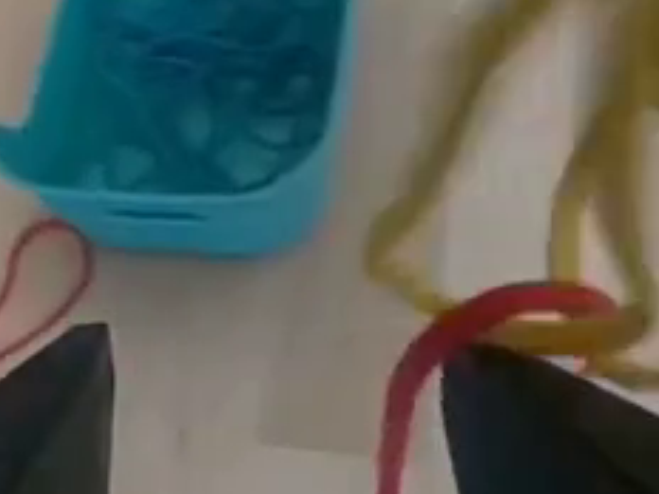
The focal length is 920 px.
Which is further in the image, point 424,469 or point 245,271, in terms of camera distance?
point 245,271

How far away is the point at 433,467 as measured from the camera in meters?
0.269

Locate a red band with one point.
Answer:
(501, 305)

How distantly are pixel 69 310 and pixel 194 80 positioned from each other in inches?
3.62

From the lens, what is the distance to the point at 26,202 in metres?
0.313

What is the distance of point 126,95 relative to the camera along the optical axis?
31.7cm

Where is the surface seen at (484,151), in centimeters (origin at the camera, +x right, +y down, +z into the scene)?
(4.9, -3.1, 30.9)

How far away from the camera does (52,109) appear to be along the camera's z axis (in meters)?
0.293

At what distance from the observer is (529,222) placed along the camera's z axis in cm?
29.7

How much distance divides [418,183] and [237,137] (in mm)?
63

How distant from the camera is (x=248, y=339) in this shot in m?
0.288

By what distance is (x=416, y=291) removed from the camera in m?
0.291

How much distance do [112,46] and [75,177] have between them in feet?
0.164

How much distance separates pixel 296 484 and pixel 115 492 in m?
0.054

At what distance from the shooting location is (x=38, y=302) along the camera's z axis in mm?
297

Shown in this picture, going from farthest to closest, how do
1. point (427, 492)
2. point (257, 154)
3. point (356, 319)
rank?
point (257, 154)
point (356, 319)
point (427, 492)

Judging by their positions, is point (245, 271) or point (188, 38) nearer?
point (245, 271)

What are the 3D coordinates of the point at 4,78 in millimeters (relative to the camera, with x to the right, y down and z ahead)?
(-125, -65, 337)
